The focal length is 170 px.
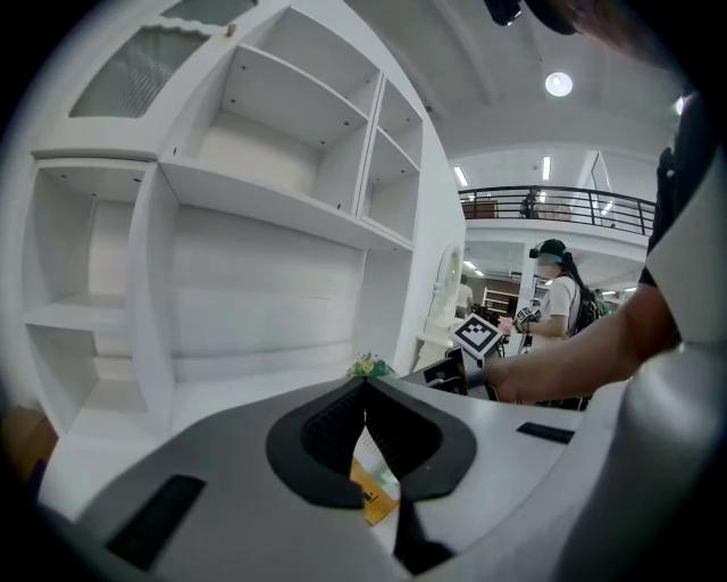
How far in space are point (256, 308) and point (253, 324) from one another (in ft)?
0.17

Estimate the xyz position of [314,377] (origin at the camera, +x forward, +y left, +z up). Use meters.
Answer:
(0.565, 0.174, -0.308)

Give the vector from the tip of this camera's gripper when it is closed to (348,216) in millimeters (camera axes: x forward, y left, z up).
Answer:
(279, 43, 234)

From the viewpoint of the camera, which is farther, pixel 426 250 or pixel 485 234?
pixel 485 234

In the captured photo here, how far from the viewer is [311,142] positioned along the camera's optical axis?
1.574ft

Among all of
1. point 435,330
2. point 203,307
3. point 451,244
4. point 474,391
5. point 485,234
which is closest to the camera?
point 474,391

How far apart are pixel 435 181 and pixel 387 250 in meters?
1.03

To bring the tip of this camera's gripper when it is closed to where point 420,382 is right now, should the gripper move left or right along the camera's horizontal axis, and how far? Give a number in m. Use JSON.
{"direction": "right", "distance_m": 0.081}

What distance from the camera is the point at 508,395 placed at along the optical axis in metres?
0.18

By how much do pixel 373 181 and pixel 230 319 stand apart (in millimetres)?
788

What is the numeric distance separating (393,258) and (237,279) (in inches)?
21.84

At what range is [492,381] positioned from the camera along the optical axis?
0.20 metres

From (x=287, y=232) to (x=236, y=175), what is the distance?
0.32 m

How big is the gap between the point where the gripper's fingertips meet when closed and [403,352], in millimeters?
1201

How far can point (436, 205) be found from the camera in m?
1.25

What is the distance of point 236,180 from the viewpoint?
0.720ft

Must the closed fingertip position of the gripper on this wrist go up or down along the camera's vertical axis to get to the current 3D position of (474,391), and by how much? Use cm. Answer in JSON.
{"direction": "down", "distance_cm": 8.8}

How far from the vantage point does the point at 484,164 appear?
3.34m

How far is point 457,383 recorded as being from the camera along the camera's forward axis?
21.8 cm

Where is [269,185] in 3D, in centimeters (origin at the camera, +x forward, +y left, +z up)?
(25.7, 16.7, 19.1)

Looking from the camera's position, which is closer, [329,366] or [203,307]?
[203,307]

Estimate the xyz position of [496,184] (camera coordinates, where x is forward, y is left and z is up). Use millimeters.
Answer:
(3386, -3514, 2818)

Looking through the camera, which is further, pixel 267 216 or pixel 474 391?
pixel 267 216

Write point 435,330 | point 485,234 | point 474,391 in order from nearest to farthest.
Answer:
point 474,391 → point 435,330 → point 485,234

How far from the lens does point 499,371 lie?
19.8cm

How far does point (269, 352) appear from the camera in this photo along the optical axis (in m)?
0.53

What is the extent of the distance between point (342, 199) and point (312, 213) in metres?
0.10
